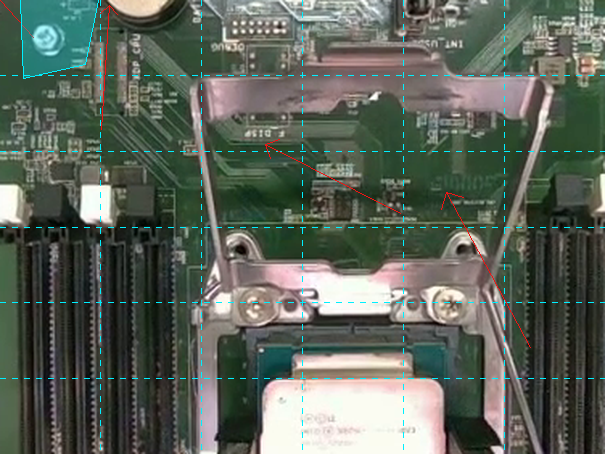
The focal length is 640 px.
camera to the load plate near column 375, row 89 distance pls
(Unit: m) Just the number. 0.154
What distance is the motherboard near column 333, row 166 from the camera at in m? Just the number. 0.158
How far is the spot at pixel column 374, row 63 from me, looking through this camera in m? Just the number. 0.152
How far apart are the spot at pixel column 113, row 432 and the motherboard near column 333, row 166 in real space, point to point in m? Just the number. 0.086
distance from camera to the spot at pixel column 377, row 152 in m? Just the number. 0.158
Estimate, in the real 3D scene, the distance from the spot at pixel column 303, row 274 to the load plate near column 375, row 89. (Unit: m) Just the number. 0.048
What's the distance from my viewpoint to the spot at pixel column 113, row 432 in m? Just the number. 0.161
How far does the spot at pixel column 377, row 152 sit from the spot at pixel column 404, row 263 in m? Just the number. 0.028
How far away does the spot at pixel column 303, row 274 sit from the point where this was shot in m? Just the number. 0.155
